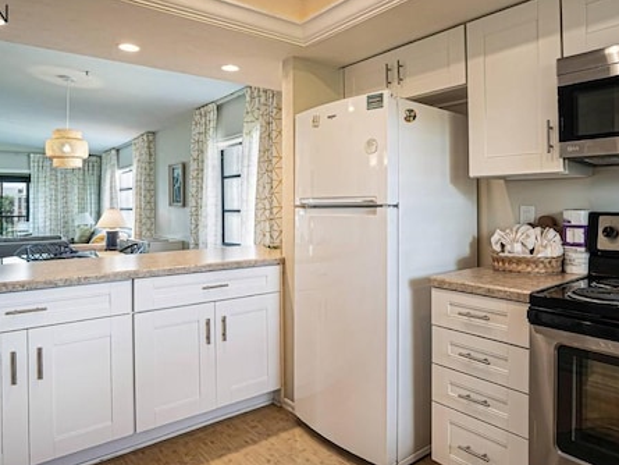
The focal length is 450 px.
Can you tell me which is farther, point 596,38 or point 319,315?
point 319,315

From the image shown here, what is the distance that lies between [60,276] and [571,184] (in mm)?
2398

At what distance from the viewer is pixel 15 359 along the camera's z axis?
204 centimetres

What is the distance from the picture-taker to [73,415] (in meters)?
2.18

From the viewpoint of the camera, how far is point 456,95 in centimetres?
237

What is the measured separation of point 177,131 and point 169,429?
5371mm

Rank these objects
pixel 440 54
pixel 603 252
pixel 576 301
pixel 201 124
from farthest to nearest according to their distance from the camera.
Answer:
pixel 201 124 > pixel 440 54 > pixel 603 252 > pixel 576 301

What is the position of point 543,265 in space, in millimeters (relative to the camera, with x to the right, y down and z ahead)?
(1047, 146, 1935)

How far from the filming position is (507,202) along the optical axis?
2306mm

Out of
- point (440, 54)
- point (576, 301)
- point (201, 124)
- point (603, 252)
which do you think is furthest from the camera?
point (201, 124)

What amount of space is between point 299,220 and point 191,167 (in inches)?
161

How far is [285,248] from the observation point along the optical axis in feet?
9.33

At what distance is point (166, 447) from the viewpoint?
244 cm

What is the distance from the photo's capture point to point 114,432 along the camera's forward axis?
7.50 feet

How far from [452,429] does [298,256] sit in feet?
3.85

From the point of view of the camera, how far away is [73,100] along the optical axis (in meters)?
6.07

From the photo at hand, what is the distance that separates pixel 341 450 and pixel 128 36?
7.90 feet

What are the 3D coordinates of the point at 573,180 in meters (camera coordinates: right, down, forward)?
(1.25, -0.25, 2.03)

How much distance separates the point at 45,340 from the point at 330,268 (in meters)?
1.30

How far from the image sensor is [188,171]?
6.73 meters

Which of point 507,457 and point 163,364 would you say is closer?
point 507,457

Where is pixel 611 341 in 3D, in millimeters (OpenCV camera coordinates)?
(940, 340, 1322)
